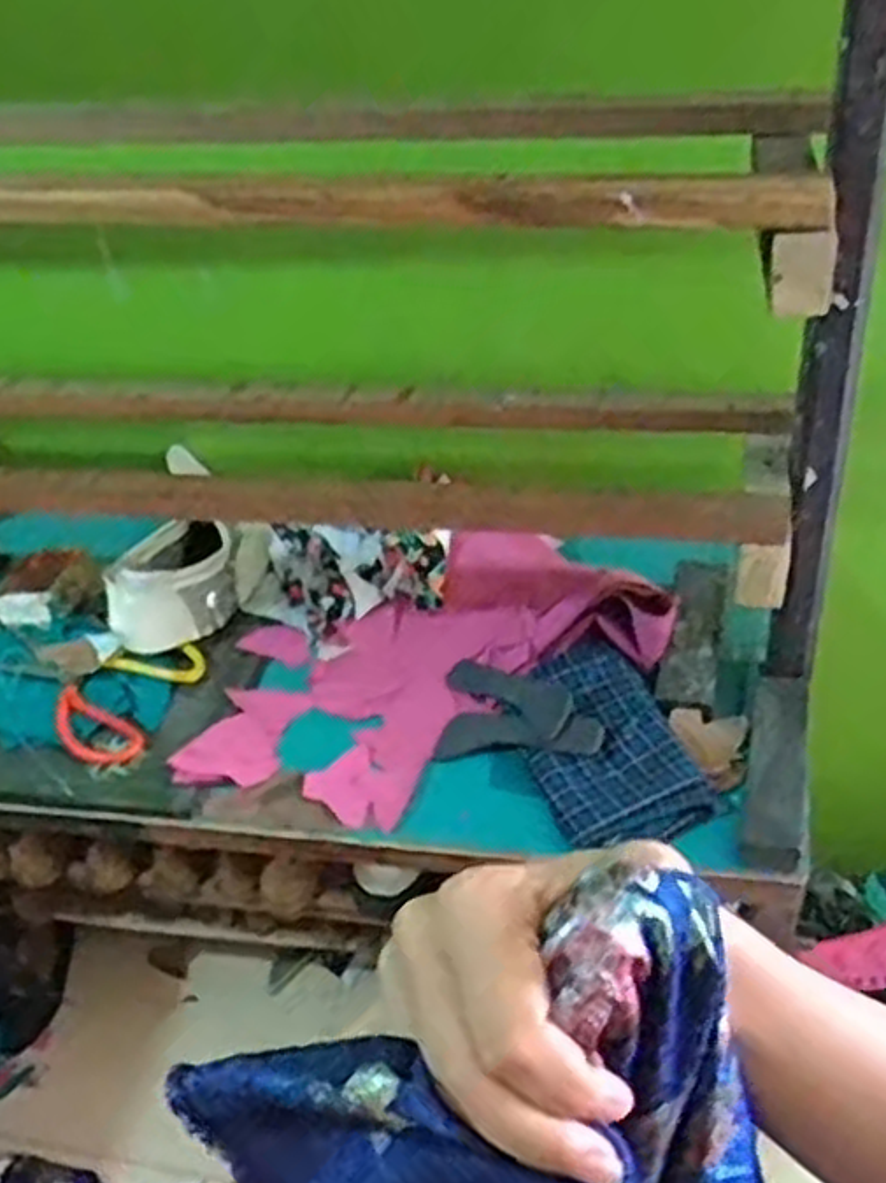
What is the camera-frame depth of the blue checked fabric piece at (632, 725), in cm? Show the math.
Opposite edges: (553, 656), (672, 842)
Actual span across the view ≈ 19.5 cm
Span in the image = √((672 − 553)² + (842 − 656)²) = 221 px
Focal length ≈ 1130 px
Distance from the camera = focal length × actual span / span in the image = 1130 × 19.5 / 221 = 99.7 cm
